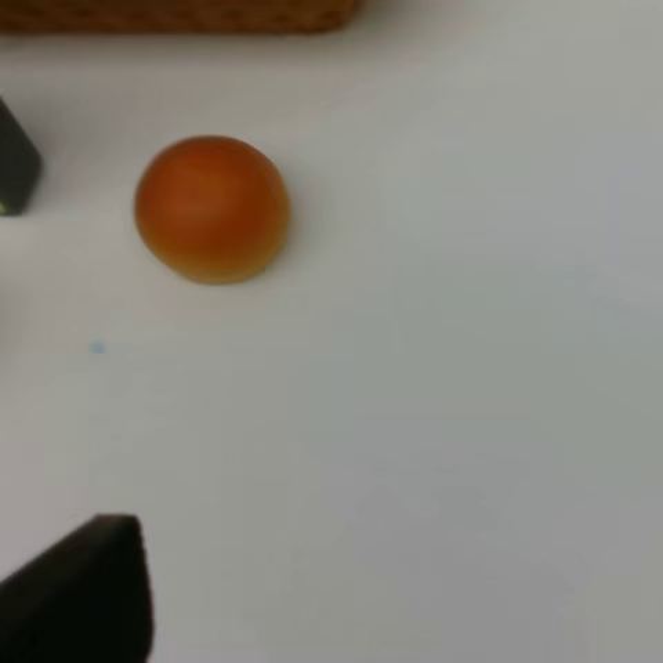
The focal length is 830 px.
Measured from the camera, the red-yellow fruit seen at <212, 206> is 0.346 meters away.
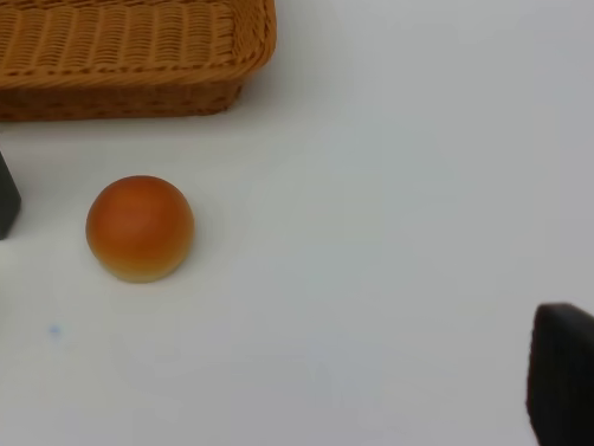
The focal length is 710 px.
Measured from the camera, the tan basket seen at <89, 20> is 0.633 meters away.
